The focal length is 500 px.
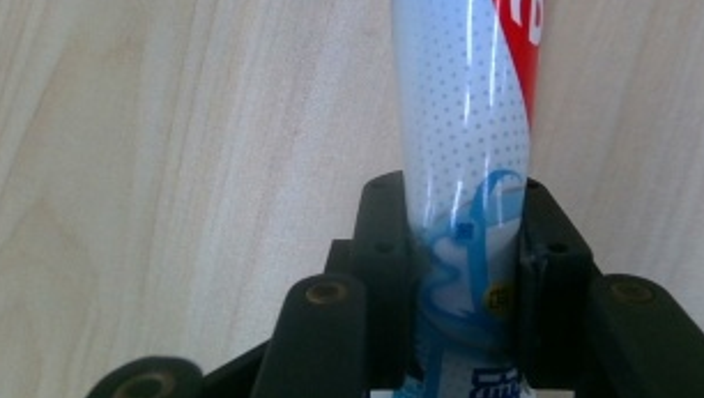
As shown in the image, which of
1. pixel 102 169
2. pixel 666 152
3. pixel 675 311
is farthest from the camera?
pixel 102 169

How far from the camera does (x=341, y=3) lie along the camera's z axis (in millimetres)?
135

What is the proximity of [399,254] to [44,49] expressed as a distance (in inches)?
4.93

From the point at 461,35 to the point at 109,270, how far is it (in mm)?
120

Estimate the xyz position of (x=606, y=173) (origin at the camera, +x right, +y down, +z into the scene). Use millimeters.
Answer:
(69, -7, 129)

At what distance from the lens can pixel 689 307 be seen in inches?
5.09

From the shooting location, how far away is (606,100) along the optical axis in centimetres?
12.8

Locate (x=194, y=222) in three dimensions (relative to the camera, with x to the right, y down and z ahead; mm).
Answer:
(-43, 6, 145)

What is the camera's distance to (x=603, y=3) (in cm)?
12.6

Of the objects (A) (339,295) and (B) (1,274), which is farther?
(B) (1,274)

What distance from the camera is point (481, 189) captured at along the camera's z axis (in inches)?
3.25

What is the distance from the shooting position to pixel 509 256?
8.4 cm

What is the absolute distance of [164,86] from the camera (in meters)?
0.143

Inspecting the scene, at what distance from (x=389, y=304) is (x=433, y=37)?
0.044m

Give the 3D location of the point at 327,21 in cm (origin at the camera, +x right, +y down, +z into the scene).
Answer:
(-0.6, -4.8, 13.6)

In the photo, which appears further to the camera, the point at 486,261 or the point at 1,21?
the point at 1,21

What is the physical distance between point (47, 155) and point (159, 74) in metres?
0.040

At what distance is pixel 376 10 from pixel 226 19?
4.1cm

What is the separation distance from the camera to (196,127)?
5.61 inches

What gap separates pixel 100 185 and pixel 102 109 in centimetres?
2.1

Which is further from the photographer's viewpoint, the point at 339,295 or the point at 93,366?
the point at 93,366

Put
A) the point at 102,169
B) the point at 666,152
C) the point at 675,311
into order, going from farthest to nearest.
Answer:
the point at 102,169
the point at 666,152
the point at 675,311

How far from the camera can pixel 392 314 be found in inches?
3.07
